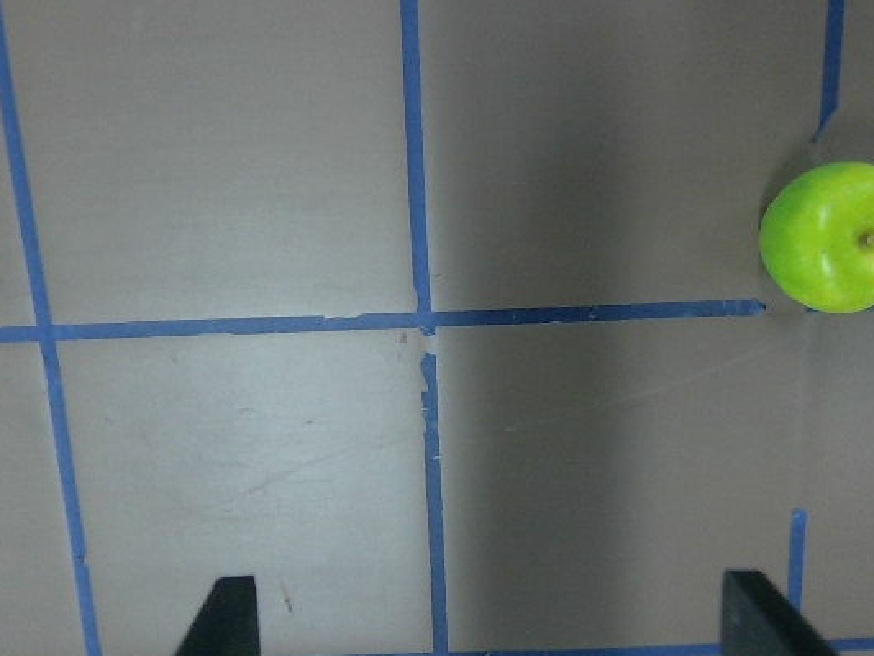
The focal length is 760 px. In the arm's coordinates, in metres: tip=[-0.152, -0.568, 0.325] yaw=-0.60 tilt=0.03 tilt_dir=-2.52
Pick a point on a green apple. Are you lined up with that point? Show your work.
Green apple: at (845, 232)
Where the gripper would land: (453, 337)
Offset right in the picture ≈ 0.210 m
Offset up in the picture ≈ 0.062 m
Picture right, in the arm's axes = (cos(yaw), sin(yaw)) = (cos(-0.60), sin(-0.60)) = (0.825, -0.565)
Picture up, in the arm's axes = (-sin(yaw), cos(yaw)) = (0.565, 0.825)
Move = offset right × picture right + offset up × picture up = 0.210 × (0.825, -0.565) + 0.062 × (0.565, 0.825) = (0.208, -0.067) m
New position = tip + move = (-0.152, -0.568) + (0.208, -0.067) = (0.056, -0.635) m
Distance to move = √(0.208² + (-0.067)²) = 0.219 m
Lined up (within 0.02 m)? 0.219 ≥ 0.02, so no
